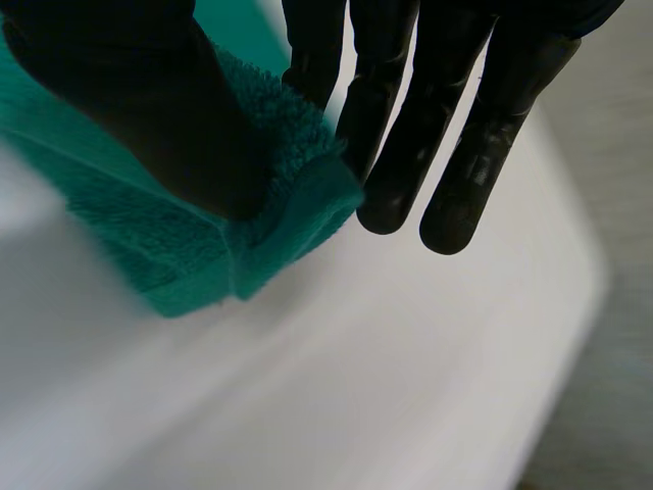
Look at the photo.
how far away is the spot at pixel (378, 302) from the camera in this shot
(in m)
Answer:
0.31 m.
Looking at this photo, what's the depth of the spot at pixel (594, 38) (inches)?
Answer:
21 in.
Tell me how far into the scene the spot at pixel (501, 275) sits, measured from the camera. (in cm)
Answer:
43 cm.
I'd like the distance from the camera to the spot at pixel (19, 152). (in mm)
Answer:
180 mm.
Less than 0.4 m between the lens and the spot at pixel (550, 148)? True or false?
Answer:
False.
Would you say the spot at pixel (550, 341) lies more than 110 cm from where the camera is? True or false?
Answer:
False.
